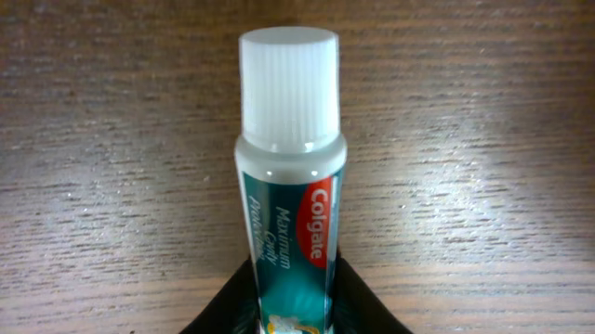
point (223, 191) z distance from camera - 82 mm
point (468, 53) depth from viewpoint - 65 mm
3D distance between point (210, 252) and point (223, 191) - 24 mm
closest between point (96, 310) and point (337, 73) - Point (337, 73)
